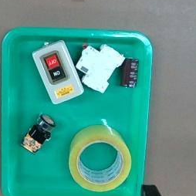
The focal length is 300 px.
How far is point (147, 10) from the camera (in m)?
0.54
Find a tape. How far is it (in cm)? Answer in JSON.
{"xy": [99, 157], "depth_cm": 57.7}
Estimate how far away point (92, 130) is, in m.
0.55
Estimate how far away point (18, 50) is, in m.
0.54
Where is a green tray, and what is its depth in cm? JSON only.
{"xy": [12, 122], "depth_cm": 54.6}
